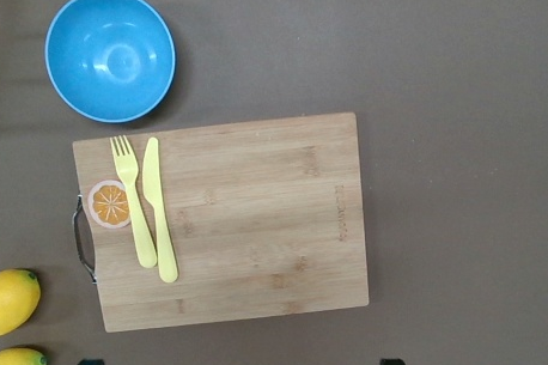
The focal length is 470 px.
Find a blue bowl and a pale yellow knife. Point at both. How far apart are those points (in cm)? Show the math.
Blue bowl: pixel (110, 56), depth ≈ 51.9 cm
Pale yellow knife: pixel (151, 165), depth ≈ 53.6 cm
Difference in the image plane ≈ 12.8 cm
Depth difference = 53.6 - 51.9 = 1.7 cm
Distance = √(difference in the image plane² + depth difference²) = √(12.8² + 1.7²) = 12.9 cm
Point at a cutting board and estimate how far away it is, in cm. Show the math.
Location: (262, 194)
Opposite edges: (92, 236), (361, 209)
Apparent span = √((361 - 92)² + (236 - 209)²) = 270 px
Real span ≈ 32.2 cm
Depth = focal length · real span / apparent span = 470 · 32.2 / 270 = 56.1 cm
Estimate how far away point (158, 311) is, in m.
0.567
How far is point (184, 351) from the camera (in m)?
0.590
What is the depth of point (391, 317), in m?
0.590
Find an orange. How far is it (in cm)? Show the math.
Location: (108, 204)
Opposite edges: (102, 180), (112, 227)
Apparent span = √((112 - 102)² + (227 - 180)²) = 48 px
Real span ≈ 5.6 cm
Depth = focal length · real span / apparent span = 470 · 5.6 / 48 = 54.8 cm
